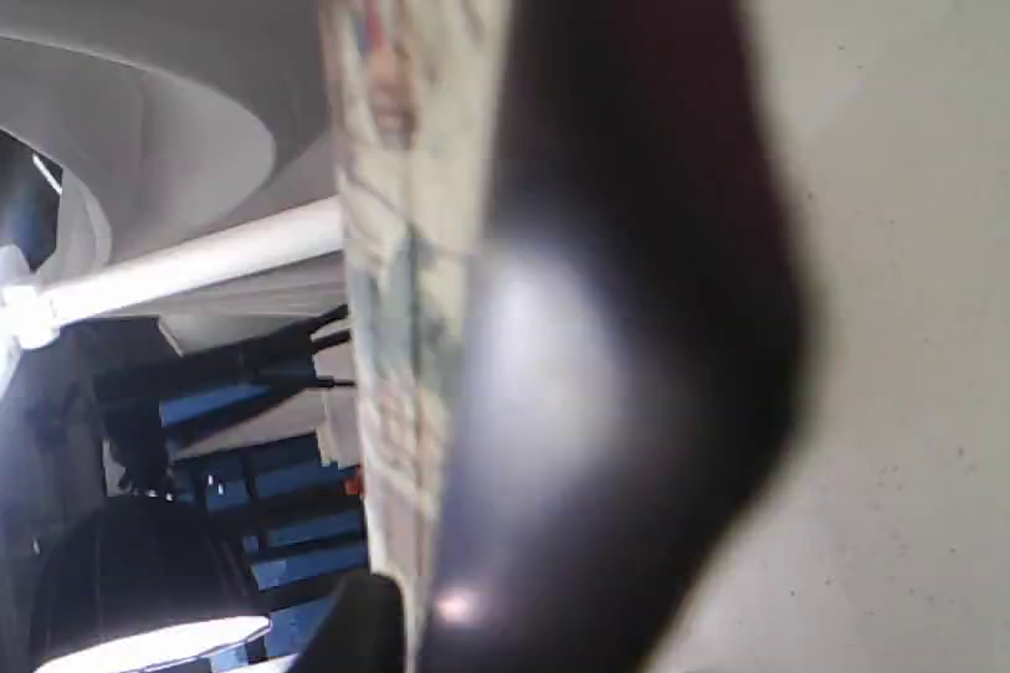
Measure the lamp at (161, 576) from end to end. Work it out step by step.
Physical span ≈ 69.0 cm
Edge pixels: (34, 608), (244, 556)
Span in the image = sqrt((244 - 34)^2 + (608 - 556)^2) = 216 px
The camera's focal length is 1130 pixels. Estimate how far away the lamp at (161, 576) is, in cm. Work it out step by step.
Depth = focal length * physical span / span in the image = 1130 * 69.0 / 216 = 361.0 cm
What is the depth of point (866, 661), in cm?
44.1
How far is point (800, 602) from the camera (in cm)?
49.5
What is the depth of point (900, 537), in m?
0.386
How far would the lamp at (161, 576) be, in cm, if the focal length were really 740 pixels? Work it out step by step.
Depth = focal length * physical span / span in the image = 740 * 69.0 / 216 = 236.4 cm
